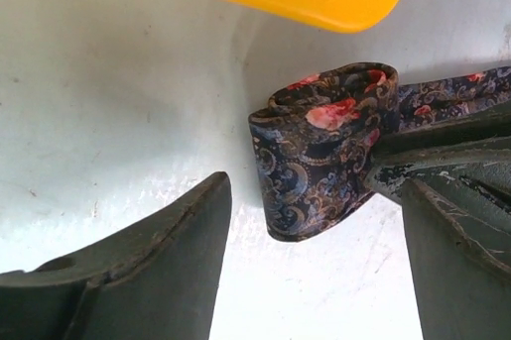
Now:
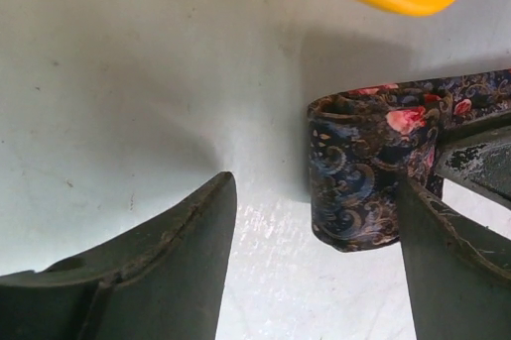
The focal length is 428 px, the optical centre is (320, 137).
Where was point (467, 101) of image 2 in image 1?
[426, 107]
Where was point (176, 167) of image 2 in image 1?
[137, 174]
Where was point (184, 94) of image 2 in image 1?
[143, 106]
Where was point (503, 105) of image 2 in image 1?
[463, 106]
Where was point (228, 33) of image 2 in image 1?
[185, 47]
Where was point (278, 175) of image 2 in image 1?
[239, 181]
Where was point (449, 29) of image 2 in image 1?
[406, 38]
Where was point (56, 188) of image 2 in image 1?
[19, 197]
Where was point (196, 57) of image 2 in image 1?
[154, 71]
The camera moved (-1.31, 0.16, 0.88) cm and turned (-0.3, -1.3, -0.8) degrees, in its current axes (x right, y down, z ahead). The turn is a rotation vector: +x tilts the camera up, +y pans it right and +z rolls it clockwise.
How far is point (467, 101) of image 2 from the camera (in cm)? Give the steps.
Same point in image 1: (426, 107)
Lens distortion: small
Without the rotation = (426, 107) rotated by (0.3, 1.3, 0.8) degrees = (437, 106)
Shift in x = 437 - 467 = -30 px
Pixels from centre = 437 - 320 = 117 px
Depth = (focal length * move right - pixels from centre * move ahead) / shift = (428 * (-1.31) - 117 * 0.88) / (-30) = (-560.68 - 102.96) / (-30) = -663.64 / (-30) = 22.1 cm
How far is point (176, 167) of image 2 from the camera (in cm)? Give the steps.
Same point in image 1: (137, 174)
Lens distortion: small
Without the rotation = (137, 174) rotated by (0.3, 1.3, 0.8) degrees = (148, 169)
Shift in x = 148 - 176 = -28 px
Pixels from centre = 148 - 320 = -172 px
Depth = (focal length * move right - pixels from centre * move ahead) / shift = (428 * (-1.31) - (-172) * 0.88) / (-28) = (-560.68 - (-151.36)) / (-28) = -409.32 / (-28) = 14.6 cm
